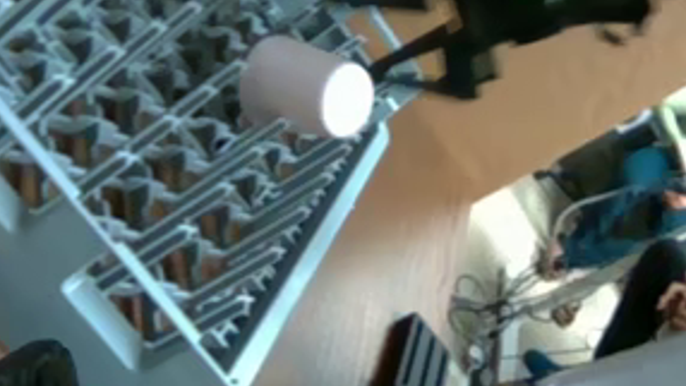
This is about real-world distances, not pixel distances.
Between the spot at pixel 608,207 and the spot at pixel 363,221, the distance is 238.0 centimeters.
The z-distance from the camera to the spot at pixel 176,368 is 41.9 centimeters.
Between the spot at pixel 555,188 and the spot at pixel 205,17, the lens is nearest to the spot at pixel 205,17.
Relative to the spot at pixel 190,149, the spot at pixel 363,221 is further back by 19.7 centimeters.
